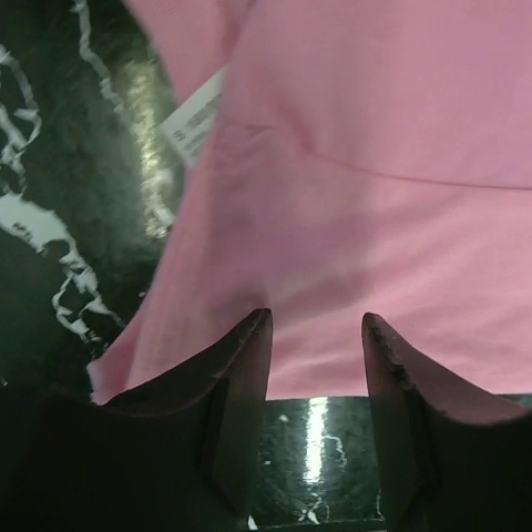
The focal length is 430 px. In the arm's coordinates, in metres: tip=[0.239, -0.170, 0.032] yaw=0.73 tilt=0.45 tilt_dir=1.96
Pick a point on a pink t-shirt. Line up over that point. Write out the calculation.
Pink t-shirt: at (442, 166)
Going straight down, the gripper lands at: (312, 309)
Gap right in the image ≈ 0.045 m
Gap up in the image ≈ 0.051 m
Image right, in the arm's axes = (cos(yaw), sin(yaw)) = (cos(0.73), sin(0.73)) = (0.745, 0.667)
Image up, in the arm's axes = (-sin(yaw), cos(yaw)) = (-0.667, 0.745)
Move = gap right × image right + gap up × image up = 0.045 × (0.745, 0.667) + 0.051 × (-0.667, 0.745) = (0.000, 0.068) m
Goal = tip + move = (0.239, -0.170) + (0.000, 0.068) = (0.239, -0.102) m
Distance to move = √(0.000² + 0.068²) = 0.068 m
Already lined up (within 0.02 m)? 0.068 ≥ 0.02, so no
